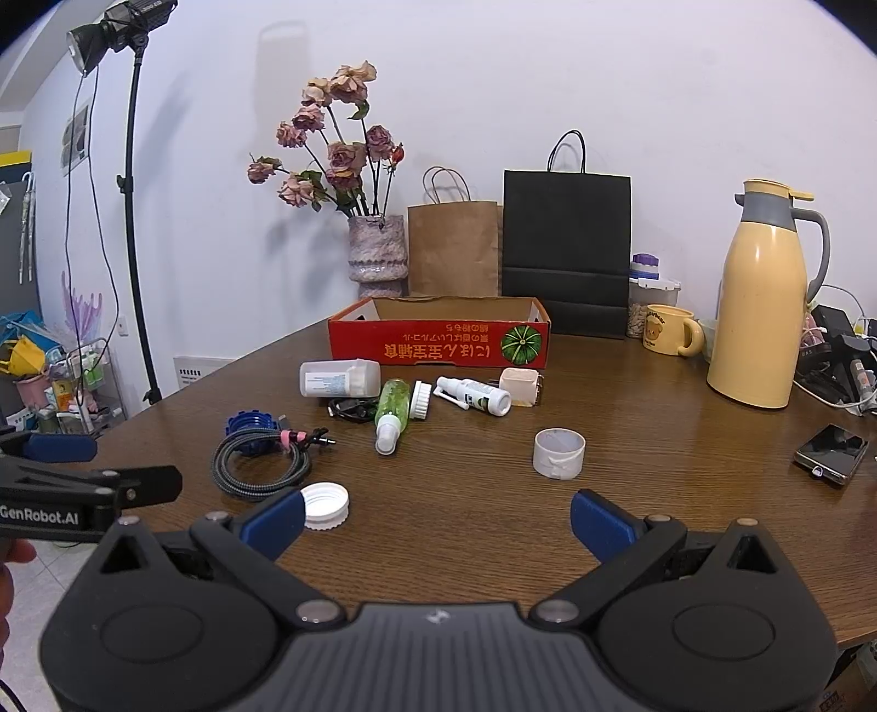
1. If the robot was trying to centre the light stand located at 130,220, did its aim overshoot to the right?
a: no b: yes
b: yes
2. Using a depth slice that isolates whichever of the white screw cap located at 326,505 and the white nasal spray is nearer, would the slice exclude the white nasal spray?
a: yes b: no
a: yes
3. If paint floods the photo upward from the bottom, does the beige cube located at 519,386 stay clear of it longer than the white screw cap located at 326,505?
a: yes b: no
a: yes
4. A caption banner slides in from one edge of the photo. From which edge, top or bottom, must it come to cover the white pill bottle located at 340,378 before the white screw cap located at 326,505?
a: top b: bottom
a: top
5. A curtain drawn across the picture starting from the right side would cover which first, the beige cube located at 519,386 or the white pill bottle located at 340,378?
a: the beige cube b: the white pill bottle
a: the beige cube
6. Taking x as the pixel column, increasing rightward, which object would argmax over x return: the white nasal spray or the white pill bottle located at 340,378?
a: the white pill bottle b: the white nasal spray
b: the white nasal spray
